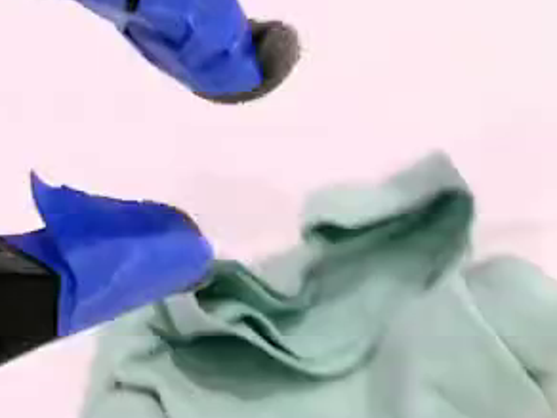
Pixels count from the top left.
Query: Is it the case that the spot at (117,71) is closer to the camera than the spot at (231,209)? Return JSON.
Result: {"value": false}
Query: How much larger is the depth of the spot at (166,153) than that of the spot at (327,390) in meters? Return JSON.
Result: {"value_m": 0.121}
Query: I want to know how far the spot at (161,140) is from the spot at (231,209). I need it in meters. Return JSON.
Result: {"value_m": 0.061}
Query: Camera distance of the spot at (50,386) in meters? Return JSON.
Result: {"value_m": 0.252}
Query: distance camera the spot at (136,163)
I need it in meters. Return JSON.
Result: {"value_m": 0.310}
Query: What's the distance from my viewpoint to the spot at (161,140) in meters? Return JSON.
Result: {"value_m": 0.314}
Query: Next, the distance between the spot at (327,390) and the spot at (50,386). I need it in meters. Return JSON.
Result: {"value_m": 0.114}
